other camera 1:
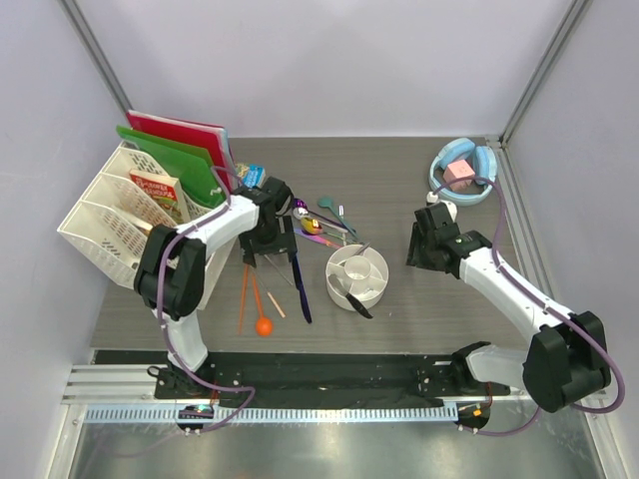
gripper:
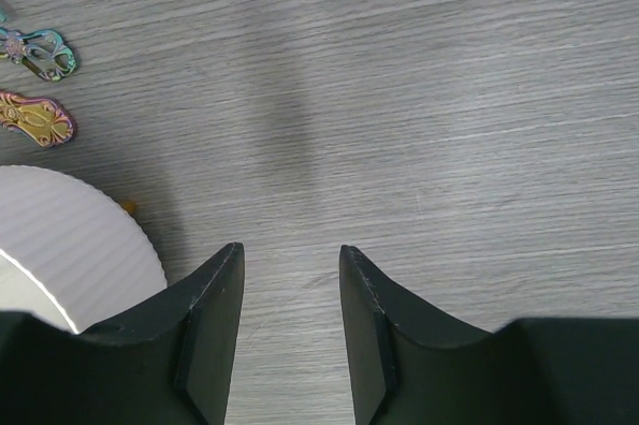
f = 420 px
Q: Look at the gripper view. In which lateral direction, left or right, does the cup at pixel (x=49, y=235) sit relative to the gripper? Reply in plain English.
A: With respect to the fingers, the cup at pixel (x=49, y=235) is located on the left.
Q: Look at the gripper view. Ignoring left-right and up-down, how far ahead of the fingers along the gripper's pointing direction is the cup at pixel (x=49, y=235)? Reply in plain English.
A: The fingertips would draw level with the cup at pixel (x=49, y=235) after a forward move of 12 mm.
